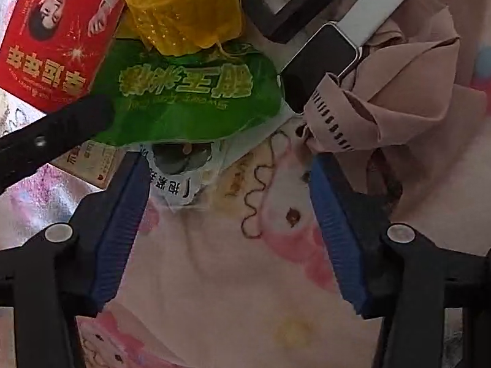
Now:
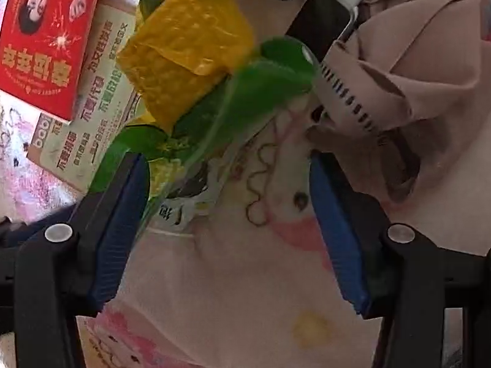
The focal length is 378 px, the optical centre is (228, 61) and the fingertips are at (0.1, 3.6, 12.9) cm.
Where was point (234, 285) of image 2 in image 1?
[224, 291]
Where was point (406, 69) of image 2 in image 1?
[383, 101]
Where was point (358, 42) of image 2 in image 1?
[354, 77]
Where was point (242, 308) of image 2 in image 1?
[231, 312]
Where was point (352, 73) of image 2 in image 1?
[336, 100]
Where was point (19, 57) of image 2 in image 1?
[27, 60]
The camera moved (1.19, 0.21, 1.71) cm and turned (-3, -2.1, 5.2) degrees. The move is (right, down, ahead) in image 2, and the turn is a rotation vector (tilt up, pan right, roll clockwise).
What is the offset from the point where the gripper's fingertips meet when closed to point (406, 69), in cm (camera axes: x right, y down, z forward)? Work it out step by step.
Match in image 1: (383, 101)
Lens distortion: too large to triangulate
Estimated depth ≈ 11.0 cm
Right of the camera ≈ 5.7 cm
Down from the camera ≈ 0.3 cm
From the fingertips = (right, down, depth) - fingertips = (5.7, 0.3, 11.0) - (0.1, 3.6, 12.9) = (5.6, -3.3, -1.9) cm
Would the fingertips close on that exact spot? no
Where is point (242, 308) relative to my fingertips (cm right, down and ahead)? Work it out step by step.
Match in image 1: (231, 312)
Lens distortion: too large to triangulate
Estimated depth ≈ 14.9 cm
Right of the camera ≈ 0.7 cm
Down from the camera ≈ 11.5 cm
From the fingertips = (right, down, depth) - fingertips = (0.7, 11.5, 14.9) - (0.1, 3.6, 12.9) = (0.6, 7.9, 2.0) cm
Would the fingertips close on that exact spot? no
